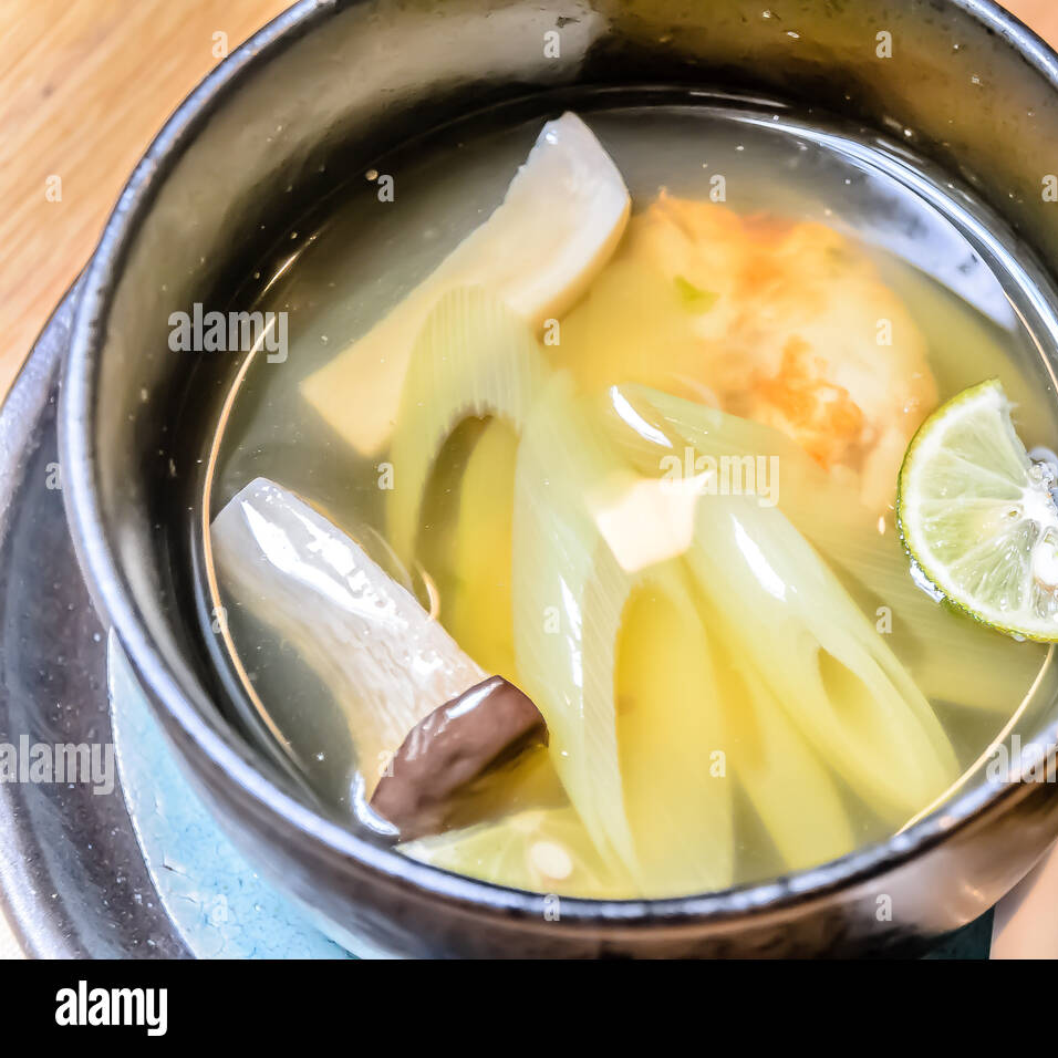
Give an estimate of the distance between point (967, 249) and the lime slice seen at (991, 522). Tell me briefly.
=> Close to 3.9 cm.
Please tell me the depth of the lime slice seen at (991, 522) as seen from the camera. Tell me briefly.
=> 21.2 cm from the camera.
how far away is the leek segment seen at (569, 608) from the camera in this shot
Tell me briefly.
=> The depth is 20.7 cm.
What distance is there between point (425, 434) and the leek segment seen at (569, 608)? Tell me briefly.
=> Looks like 2.8 cm.
